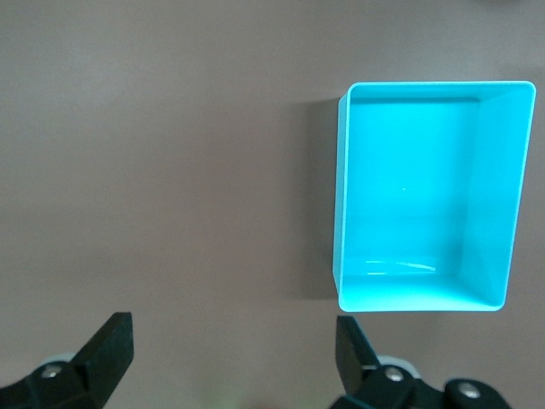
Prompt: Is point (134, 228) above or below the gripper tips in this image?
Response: above

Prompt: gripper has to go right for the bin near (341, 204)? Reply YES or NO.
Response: YES

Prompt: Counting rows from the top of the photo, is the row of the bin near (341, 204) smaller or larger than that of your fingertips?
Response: smaller

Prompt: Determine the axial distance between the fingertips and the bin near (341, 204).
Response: 348 mm

